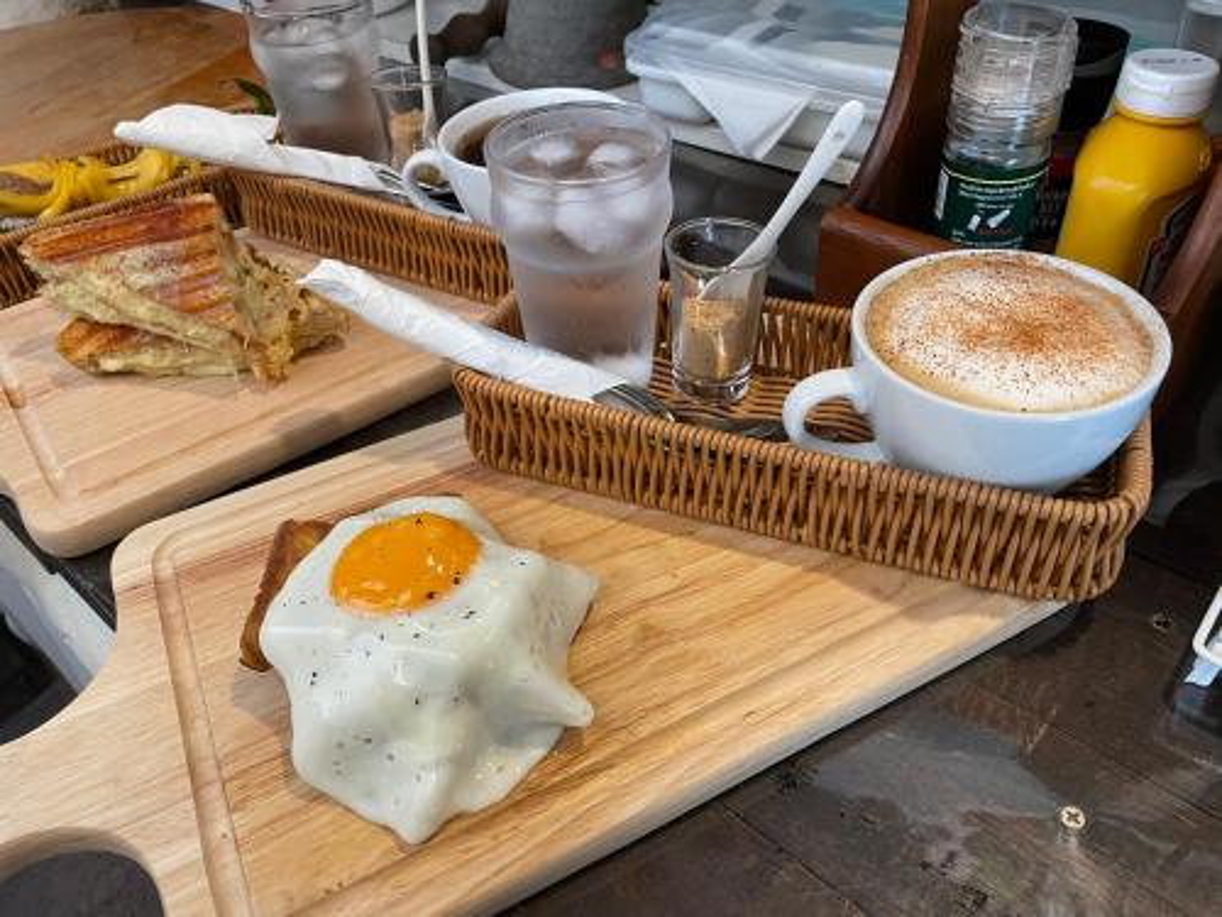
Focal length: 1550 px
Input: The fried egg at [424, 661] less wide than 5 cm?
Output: no
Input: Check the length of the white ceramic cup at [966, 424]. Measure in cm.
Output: Looks like 13.0 cm.
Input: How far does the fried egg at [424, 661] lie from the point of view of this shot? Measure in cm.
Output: It's about 51.9 cm away.
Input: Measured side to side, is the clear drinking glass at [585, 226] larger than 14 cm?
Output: no
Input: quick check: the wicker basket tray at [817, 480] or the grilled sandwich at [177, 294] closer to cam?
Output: That would be the wicker basket tray.
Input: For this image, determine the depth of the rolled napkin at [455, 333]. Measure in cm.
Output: The rolled napkin at [455, 333] sits about 61.4 cm away.
